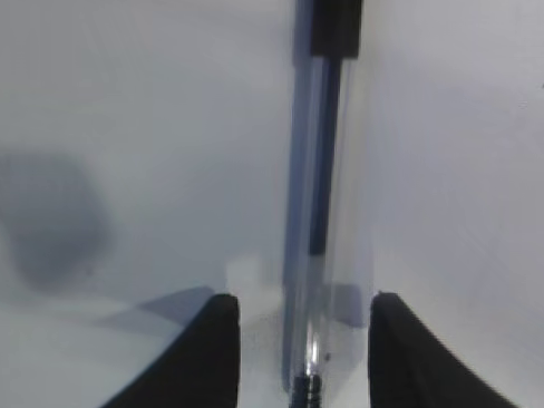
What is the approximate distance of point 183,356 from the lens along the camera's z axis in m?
0.09

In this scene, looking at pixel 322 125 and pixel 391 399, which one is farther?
pixel 322 125

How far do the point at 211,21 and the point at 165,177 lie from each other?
0.116 ft

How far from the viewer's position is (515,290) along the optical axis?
128 mm

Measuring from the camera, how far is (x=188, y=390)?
0.268 feet

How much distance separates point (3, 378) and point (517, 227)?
0.13 metres

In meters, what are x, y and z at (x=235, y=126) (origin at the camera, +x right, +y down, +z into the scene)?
(-0.008, -0.017, 0.121)

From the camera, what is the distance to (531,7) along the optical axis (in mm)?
113

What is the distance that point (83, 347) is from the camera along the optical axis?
0.13 m

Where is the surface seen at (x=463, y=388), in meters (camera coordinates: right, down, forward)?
(0.028, 0.027, 0.080)

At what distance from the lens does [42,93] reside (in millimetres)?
120

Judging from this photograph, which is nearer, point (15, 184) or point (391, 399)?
point (391, 399)

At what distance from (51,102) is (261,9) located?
4.9cm

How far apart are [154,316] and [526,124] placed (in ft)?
0.31

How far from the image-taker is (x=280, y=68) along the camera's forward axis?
11.8 centimetres

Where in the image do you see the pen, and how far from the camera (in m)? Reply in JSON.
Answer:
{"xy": [324, 209], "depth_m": 0.124}

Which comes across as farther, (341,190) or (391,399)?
(341,190)

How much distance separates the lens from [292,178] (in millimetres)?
123
